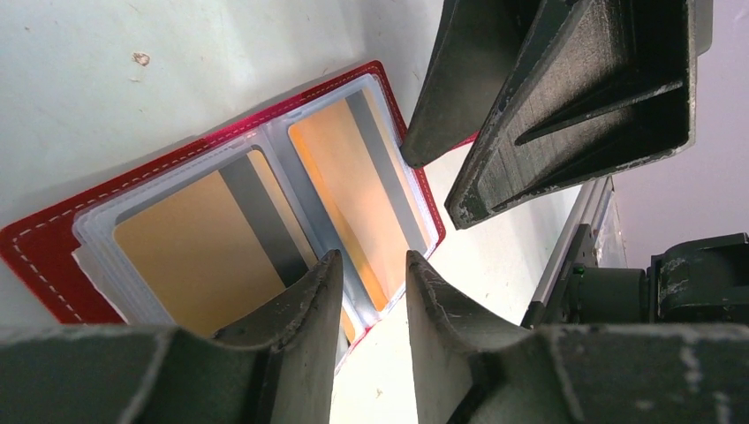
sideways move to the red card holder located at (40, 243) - Left by 0.077 m.
